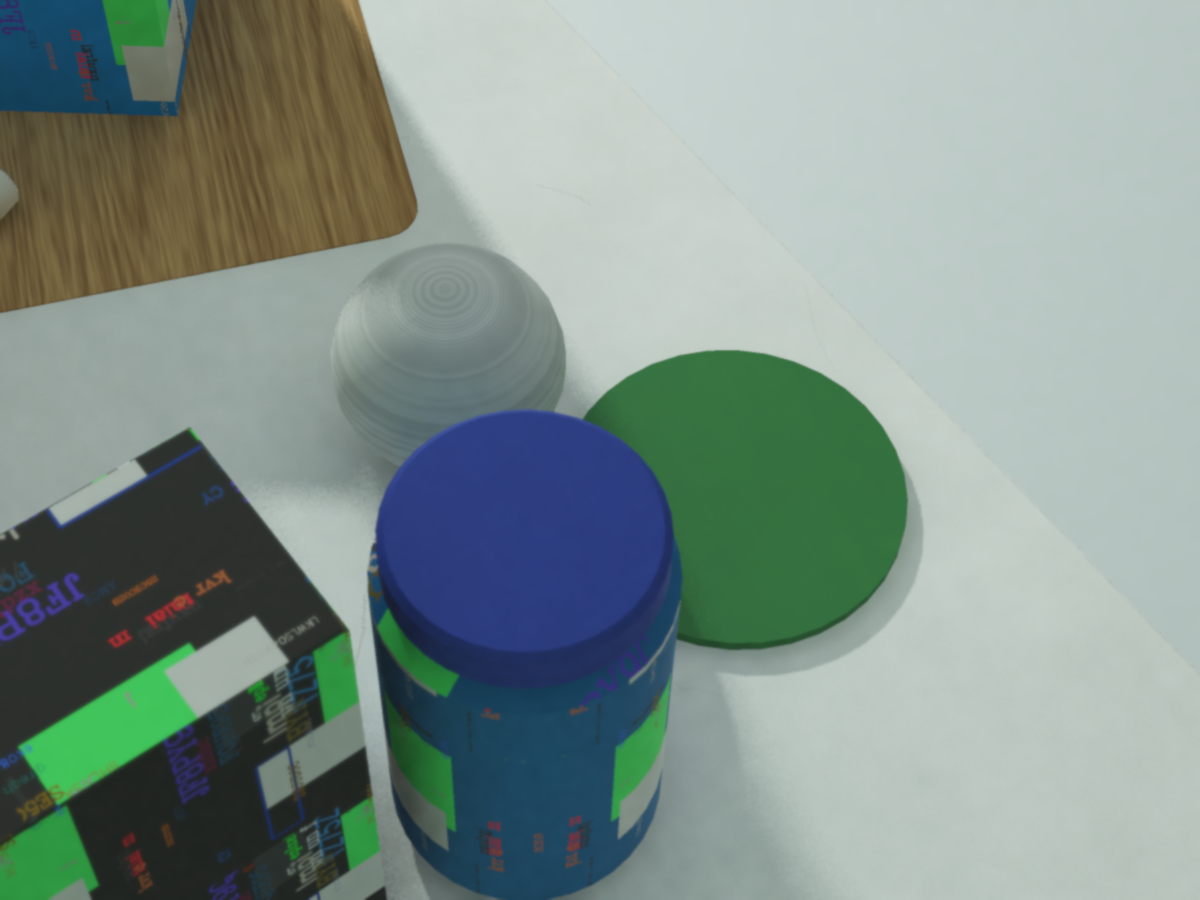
**Which is the more faraway one, the jar at (525, 650) or the ball at (443, 346)?**
the ball

**Which is the more faraway one, point (262, 843) or the coaster at (763, 492)?**
the coaster at (763, 492)

**Which is the more faraway one, point (179, 511) or point (378, 822)?**
point (378, 822)

**Which is the more faraway one, point (1101, 337) or point (290, 898)?**
point (1101, 337)

**Which is the more faraway one, point (354, 801) or point (423, 284)?**
point (423, 284)

**how far away is the jar at (525, 650) from point (290, 898)
(Unit: centimeters)**
about 8.9 cm

